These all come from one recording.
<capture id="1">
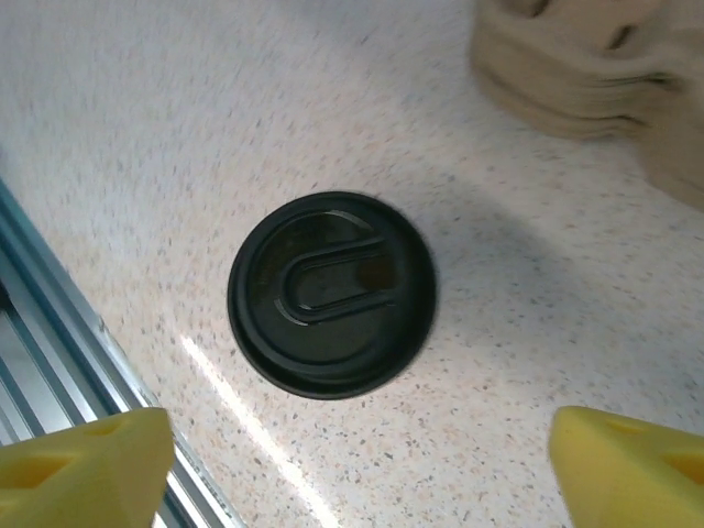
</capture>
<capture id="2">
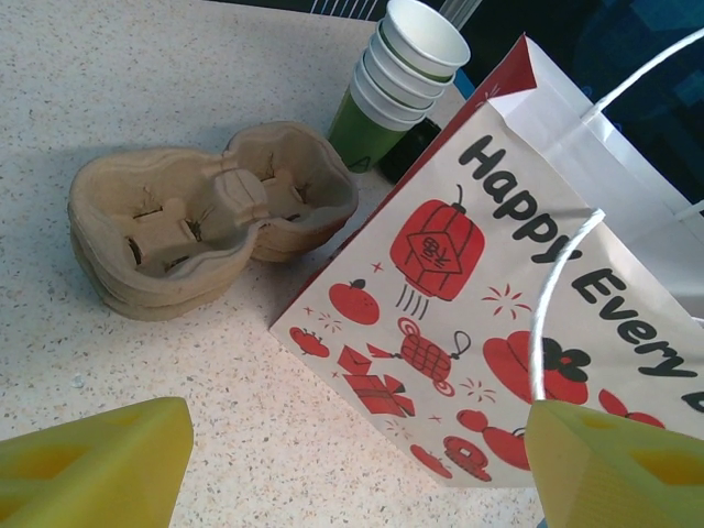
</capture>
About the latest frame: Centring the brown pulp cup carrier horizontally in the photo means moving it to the right.
